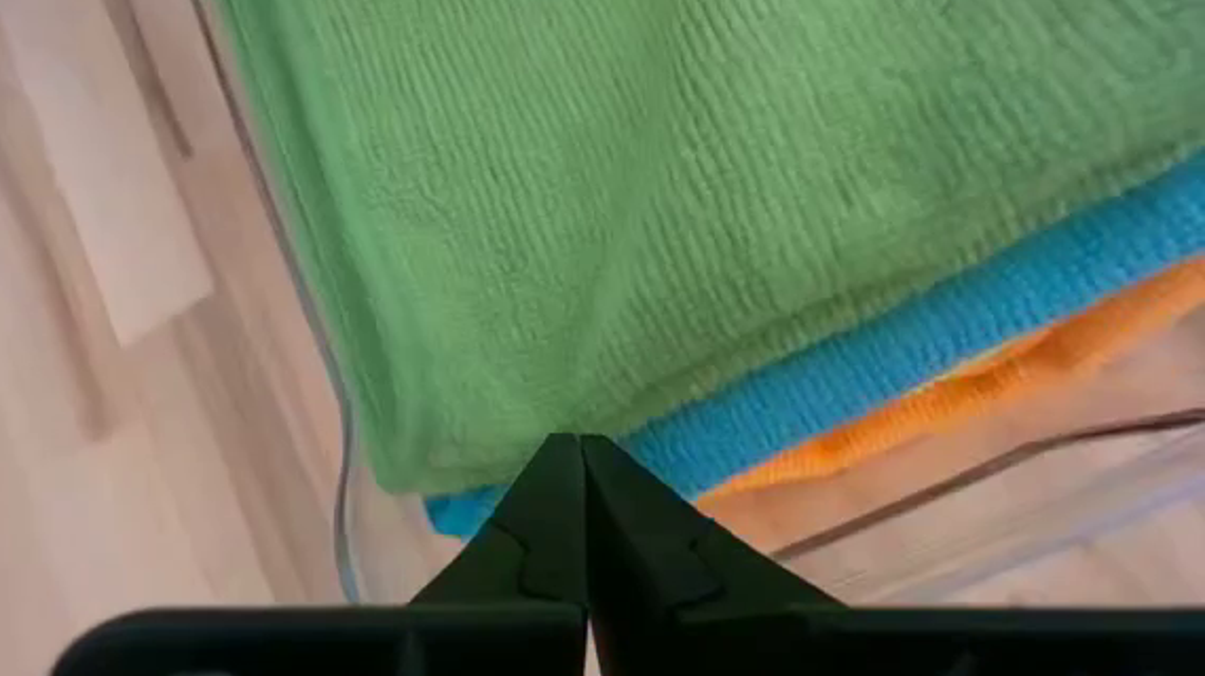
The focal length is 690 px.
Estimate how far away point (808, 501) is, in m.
0.191
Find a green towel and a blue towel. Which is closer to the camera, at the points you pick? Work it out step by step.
Green towel: pixel (635, 163), depth ≈ 12.4 cm
Blue towel: pixel (1136, 233), depth ≈ 10.2 cm
Depths: 10.2 < 12.4
Answer: blue towel
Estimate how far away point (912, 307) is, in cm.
11.1
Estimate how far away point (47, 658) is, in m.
0.232
